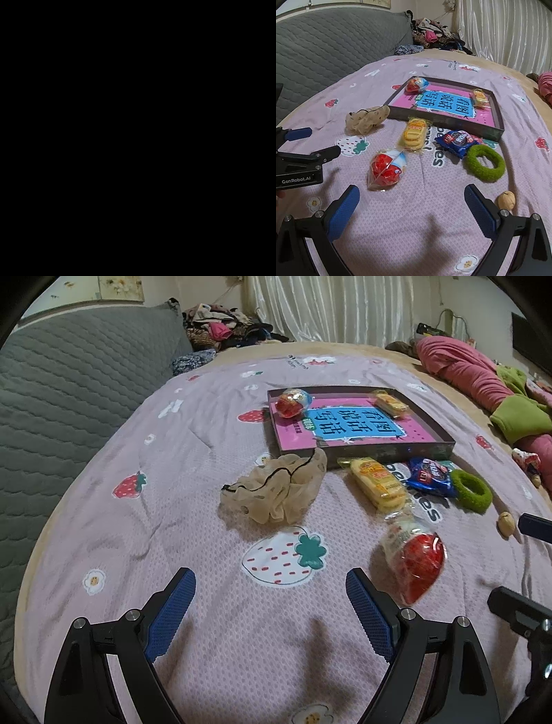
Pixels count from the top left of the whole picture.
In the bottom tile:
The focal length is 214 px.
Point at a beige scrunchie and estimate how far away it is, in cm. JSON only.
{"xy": [280, 492], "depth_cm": 18.5}
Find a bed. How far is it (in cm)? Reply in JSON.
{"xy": [173, 449], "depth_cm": 32.4}
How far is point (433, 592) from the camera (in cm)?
13.8
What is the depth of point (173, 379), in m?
0.672
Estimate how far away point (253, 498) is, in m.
0.183
